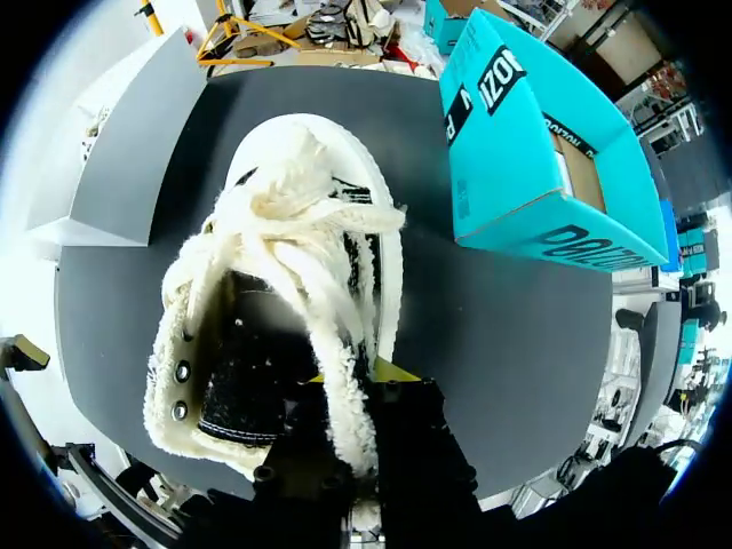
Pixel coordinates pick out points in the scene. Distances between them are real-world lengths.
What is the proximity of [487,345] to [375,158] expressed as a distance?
0.26 meters

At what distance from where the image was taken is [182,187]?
9.09 inches

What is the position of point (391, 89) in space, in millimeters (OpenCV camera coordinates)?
(34, -260, 273)

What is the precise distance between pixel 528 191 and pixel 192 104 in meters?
0.45

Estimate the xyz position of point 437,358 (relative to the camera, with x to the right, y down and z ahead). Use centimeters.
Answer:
(7.6, 9.6, 24.6)

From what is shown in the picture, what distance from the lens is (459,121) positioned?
0.23 meters

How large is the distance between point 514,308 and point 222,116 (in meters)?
0.47

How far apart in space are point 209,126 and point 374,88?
24.1 cm

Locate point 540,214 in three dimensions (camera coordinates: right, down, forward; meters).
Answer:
(0.129, -0.043, 0.143)

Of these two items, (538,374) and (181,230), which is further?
(538,374)

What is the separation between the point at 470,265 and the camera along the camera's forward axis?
25.9 cm

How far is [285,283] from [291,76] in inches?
14.35

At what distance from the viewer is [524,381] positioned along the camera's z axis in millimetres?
256

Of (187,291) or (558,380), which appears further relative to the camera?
(558,380)

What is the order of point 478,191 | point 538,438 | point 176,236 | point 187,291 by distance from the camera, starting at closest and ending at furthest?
point 187,291 → point 478,191 → point 176,236 → point 538,438

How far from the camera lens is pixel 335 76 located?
268 millimetres

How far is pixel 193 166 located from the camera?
0.770 ft

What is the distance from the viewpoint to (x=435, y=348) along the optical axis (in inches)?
9.72

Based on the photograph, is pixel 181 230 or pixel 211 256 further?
pixel 181 230

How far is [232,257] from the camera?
7.7 centimetres

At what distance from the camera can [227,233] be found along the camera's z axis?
0.247 feet

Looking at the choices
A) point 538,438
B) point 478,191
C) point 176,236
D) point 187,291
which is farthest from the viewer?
point 538,438

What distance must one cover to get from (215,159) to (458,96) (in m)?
0.32
